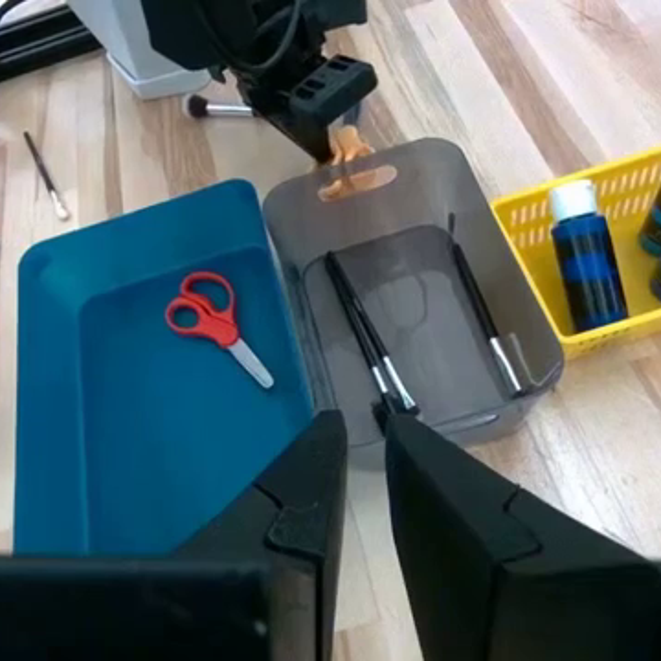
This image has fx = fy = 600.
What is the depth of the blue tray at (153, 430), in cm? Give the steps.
Real size ≈ 19.8 cm
Edges: (19, 369), (302, 369)
Size in pixels = 302 - 19 = 283 px
Distance from the camera = focal length · real size / size in pixels = 600 · 19.8 / 283 = 42.0 cm
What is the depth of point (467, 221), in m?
0.41
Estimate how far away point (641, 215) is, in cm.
42.9
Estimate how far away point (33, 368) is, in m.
0.42
